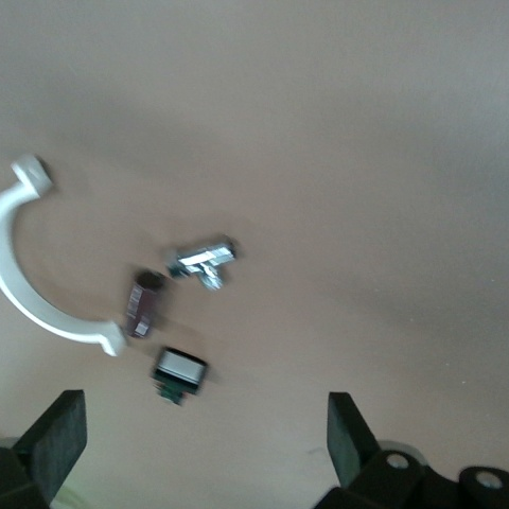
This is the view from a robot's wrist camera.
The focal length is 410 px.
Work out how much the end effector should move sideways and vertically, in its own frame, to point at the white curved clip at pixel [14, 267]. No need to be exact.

To center the white curved clip at pixel [14, 267] on the tool axis, the gripper moves 21 cm to the left and 3 cm up.

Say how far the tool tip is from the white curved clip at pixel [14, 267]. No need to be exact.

The fingertips are 32 cm from the white curved clip at pixel [14, 267].

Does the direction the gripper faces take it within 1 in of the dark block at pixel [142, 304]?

No.

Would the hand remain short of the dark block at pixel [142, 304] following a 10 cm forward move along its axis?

Yes.

